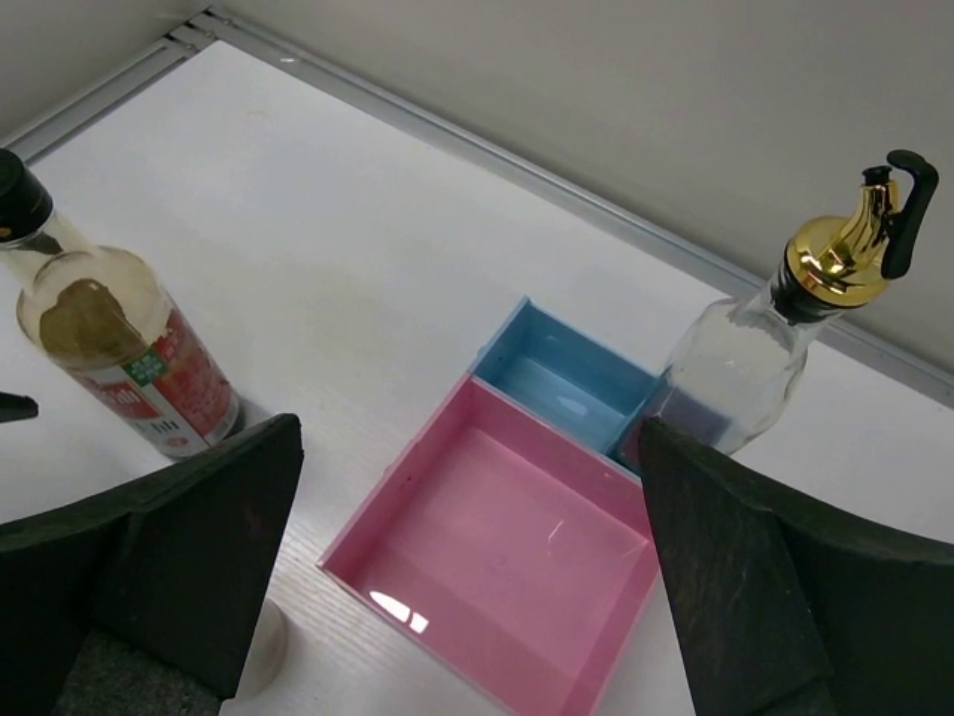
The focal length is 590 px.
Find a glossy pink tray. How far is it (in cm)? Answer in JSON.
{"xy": [501, 543], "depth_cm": 40.5}
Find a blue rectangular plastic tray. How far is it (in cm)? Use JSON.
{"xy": [568, 379], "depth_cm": 46.7}
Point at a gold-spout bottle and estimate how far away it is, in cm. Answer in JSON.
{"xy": [726, 384], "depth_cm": 26.0}
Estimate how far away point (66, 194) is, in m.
0.521
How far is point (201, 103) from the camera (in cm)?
59.2
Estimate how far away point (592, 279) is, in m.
0.525
